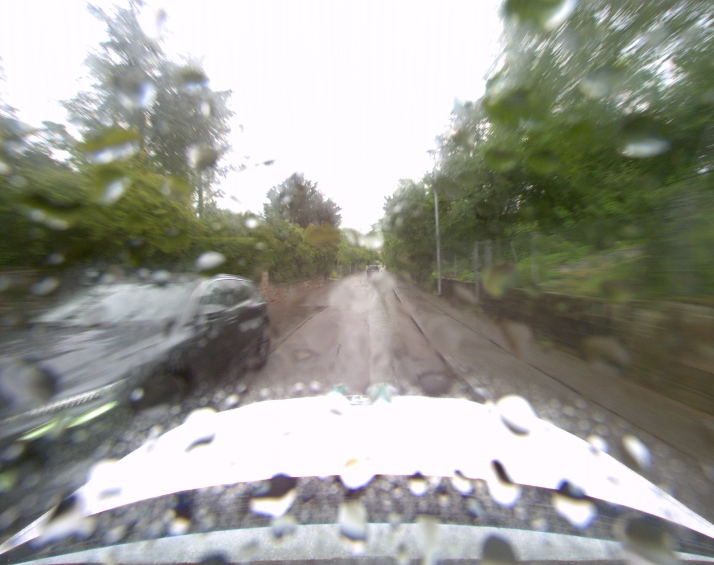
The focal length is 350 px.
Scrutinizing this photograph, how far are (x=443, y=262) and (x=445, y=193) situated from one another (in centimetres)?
389

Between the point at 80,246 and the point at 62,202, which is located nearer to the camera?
the point at 62,202

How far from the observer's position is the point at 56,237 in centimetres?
963

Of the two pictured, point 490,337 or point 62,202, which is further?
point 62,202

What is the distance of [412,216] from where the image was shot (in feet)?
58.6

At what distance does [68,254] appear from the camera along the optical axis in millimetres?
9934

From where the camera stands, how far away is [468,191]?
16.7m

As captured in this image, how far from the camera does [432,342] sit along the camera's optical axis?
652 centimetres

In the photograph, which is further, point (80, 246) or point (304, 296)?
point (304, 296)

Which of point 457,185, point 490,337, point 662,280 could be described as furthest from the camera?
point 457,185

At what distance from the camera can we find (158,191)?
9.45 meters

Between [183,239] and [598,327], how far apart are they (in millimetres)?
10099

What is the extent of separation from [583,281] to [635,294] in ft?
4.37

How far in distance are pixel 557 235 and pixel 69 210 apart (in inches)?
673

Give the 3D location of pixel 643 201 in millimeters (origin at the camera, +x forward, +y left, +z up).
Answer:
(12884, -10783, 3029)

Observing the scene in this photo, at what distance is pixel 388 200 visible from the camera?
18411mm

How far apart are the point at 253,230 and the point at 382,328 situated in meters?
7.53

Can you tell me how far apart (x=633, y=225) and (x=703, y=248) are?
10.5 metres

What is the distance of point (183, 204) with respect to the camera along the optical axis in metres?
10.1

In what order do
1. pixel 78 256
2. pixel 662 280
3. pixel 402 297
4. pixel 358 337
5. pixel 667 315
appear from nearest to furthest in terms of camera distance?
pixel 667 315, pixel 662 280, pixel 358 337, pixel 78 256, pixel 402 297

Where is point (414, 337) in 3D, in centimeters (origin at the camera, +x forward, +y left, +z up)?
(734, -120, -112)

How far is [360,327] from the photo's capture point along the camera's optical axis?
29.2 feet

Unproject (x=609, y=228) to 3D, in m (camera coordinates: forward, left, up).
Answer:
(12.02, -8.82, 1.87)
